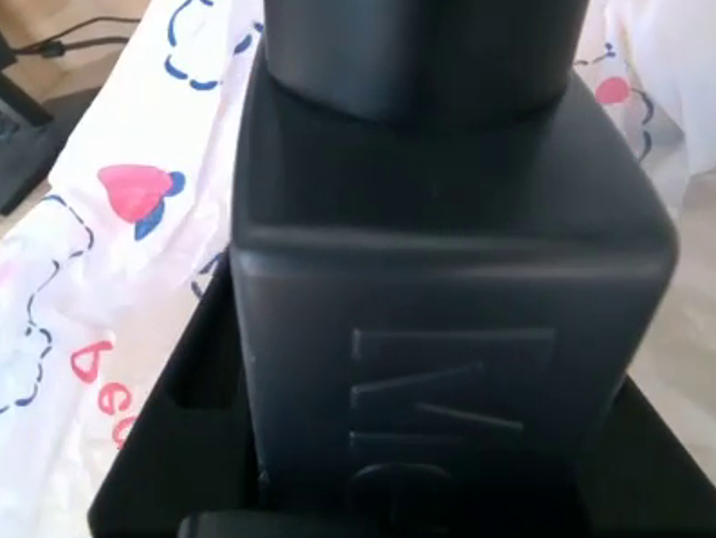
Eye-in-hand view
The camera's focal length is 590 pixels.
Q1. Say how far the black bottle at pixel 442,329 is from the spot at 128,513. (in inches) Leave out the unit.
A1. 1.6

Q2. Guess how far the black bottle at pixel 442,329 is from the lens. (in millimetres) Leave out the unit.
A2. 53

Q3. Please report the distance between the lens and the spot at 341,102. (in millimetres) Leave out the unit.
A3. 58

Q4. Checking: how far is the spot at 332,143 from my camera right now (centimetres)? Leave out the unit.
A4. 5.6

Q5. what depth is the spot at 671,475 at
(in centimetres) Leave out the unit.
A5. 7.3

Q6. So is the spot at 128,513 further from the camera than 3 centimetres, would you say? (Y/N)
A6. Y

